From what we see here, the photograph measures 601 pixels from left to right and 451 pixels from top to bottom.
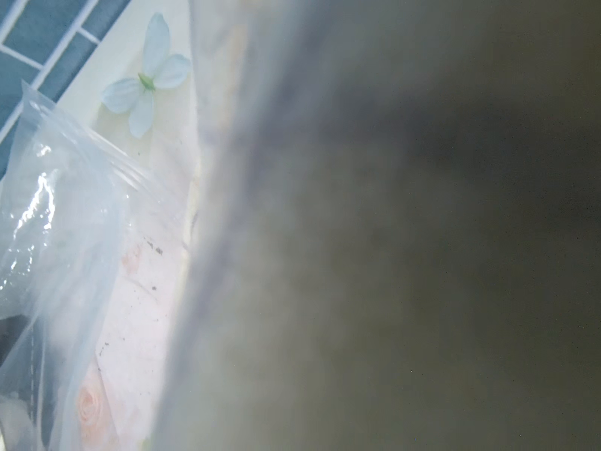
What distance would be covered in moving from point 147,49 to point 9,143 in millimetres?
260

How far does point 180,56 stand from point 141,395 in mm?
296

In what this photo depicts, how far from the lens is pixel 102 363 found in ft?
0.816

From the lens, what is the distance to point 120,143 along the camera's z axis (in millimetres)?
265

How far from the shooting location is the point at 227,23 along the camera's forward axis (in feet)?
0.733

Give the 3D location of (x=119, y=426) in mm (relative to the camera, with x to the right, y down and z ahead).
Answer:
(-173, 179, 235)

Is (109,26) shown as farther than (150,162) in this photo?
Yes

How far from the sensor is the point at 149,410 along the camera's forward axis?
22.3cm

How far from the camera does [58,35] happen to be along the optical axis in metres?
0.283

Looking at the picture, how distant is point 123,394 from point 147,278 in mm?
107

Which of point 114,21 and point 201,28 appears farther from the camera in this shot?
point 114,21

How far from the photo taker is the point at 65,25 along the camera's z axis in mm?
280

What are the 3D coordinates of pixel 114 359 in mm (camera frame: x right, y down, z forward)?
(-183, 123, 243)

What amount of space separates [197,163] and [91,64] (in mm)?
201

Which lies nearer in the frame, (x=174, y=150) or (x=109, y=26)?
(x=174, y=150)

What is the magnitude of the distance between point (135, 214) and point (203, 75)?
13.9cm

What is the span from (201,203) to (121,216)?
10.2 cm

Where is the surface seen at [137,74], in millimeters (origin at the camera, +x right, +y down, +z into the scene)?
(-168, -145, 264)

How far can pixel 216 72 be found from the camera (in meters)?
0.224

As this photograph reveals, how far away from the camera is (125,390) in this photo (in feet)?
0.773

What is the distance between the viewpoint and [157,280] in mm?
231
